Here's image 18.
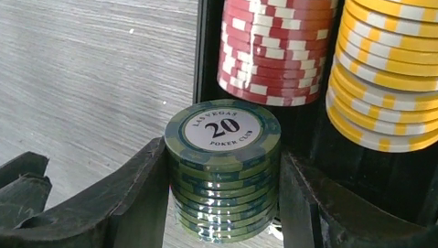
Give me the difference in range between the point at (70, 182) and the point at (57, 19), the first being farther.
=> About 66 millimeters.
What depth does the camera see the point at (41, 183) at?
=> About 179 millimeters.
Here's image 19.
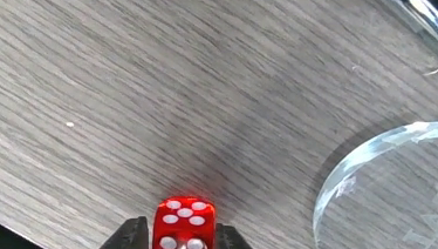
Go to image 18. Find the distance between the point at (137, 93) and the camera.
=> About 246 millimeters.
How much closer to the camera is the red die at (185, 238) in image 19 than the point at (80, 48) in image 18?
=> 121 millimeters.
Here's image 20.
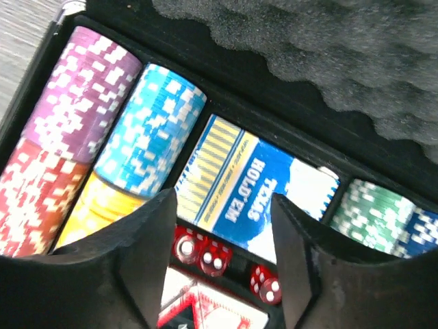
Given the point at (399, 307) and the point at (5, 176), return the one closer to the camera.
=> The point at (399, 307).
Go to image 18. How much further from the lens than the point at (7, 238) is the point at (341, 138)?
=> About 114 millimeters.
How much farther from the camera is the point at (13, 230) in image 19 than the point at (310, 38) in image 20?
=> 33 millimeters.
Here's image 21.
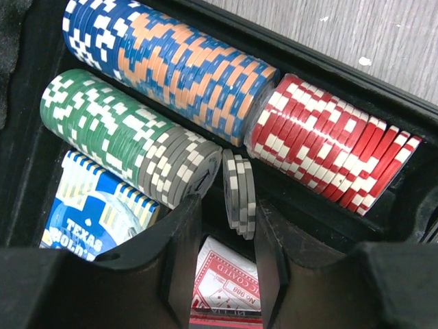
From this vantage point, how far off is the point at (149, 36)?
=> About 131 millimeters.
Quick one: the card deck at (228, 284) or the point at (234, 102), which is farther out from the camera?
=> The card deck at (228, 284).
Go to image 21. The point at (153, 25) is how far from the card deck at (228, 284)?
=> About 134 millimeters.
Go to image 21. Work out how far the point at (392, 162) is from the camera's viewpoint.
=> About 106 millimeters.
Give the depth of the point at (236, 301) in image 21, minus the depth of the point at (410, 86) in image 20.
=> 25 millimeters.
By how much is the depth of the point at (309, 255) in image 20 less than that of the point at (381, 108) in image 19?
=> 62 millimeters.
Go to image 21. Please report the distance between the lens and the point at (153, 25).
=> About 132 millimeters.
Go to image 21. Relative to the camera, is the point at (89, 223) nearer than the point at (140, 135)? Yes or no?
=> No.
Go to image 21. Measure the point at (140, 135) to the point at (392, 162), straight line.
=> About 107 millimeters.
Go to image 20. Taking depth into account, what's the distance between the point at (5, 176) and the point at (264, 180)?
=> About 144 millimeters.
